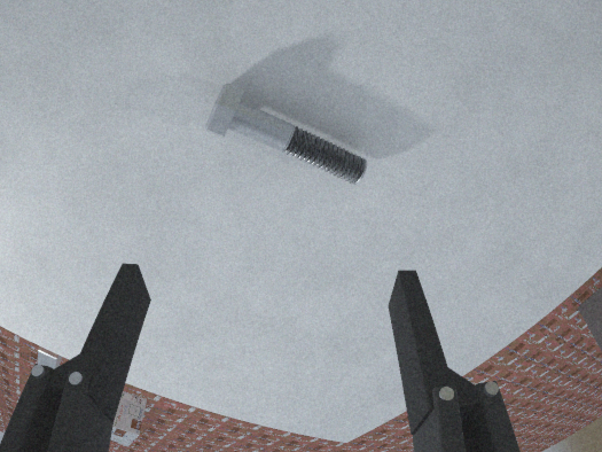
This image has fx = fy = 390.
What's the depth to the point at (21,100)?
a) 4.7 in b) 9.0 in
Answer: b)
Estimate how far the point at (12,281) lies from the bolt seen at (281,135) in the physical scene.
a) 6.6 in b) 4.6 in c) 9.6 in d) 13.8 in
Answer: d)
farther from camera: the bolt seen at (281,135) or the point at (495,273)?
a) the bolt seen at (281,135) b) the point at (495,273)
Answer: b)
Please give distance of the point at (159,318) from the point at (314,383).
a) 8.4 in b) 13.6 in
Answer: a)
What's the distance to the point at (159,318) from the camera position?
a) 90.8 in b) 49.7 in c) 27.2 in d) 14.9 in
Answer: d)
Which is the closer of the two, the point at (111,85) or the point at (12,281)?
a) the point at (111,85) b) the point at (12,281)
Answer: a)
Out of the point at (314,383) and the point at (370,88), which is closer in?
a) the point at (314,383) b) the point at (370,88)
Answer: b)
how far is the point at (111,85) from the point at (370,88) in real life
a) 6.9 in b) 10.8 in
Answer: a)
